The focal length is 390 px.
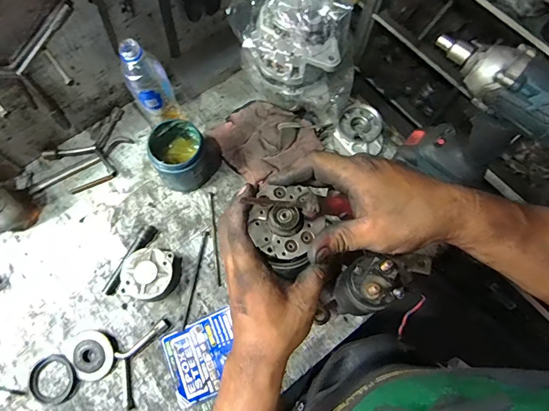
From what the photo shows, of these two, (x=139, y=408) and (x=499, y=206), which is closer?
(x=499, y=206)

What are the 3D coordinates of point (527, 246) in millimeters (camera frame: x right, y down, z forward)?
(210, 34, 341)

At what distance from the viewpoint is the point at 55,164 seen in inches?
27.79

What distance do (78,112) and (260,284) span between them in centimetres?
53.7

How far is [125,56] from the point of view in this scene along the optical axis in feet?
1.769

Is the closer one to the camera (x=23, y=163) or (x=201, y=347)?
(x=201, y=347)

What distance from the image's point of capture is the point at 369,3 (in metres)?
1.498

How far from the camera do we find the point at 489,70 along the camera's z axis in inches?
16.38

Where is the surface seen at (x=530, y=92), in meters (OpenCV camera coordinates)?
(0.249, -0.110, 0.398)

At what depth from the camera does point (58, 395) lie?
0.569 meters

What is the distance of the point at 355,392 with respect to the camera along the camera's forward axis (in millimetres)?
415

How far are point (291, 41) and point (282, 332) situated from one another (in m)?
0.445

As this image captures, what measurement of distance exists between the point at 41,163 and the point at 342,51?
1.860 feet

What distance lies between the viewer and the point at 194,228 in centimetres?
67.1

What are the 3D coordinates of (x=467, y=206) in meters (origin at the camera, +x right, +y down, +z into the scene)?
(0.159, 0.001, 0.334)

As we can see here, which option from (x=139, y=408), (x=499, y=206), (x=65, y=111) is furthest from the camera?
(x=65, y=111)

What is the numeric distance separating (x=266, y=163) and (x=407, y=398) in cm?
45.0

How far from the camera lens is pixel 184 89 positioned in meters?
0.755

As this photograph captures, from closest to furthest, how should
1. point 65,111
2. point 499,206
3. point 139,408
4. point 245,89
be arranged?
point 499,206, point 139,408, point 65,111, point 245,89

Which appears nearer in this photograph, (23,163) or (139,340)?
(139,340)

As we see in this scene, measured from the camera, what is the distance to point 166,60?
27.79 inches

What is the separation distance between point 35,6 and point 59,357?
1.646 feet

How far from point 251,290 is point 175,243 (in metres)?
0.340
